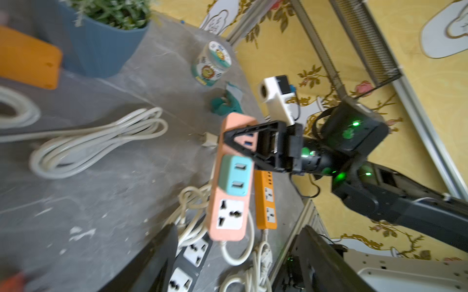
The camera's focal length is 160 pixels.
(1) What distance is the teal USB plug from the camera at?
Solution: 190 millimeters.
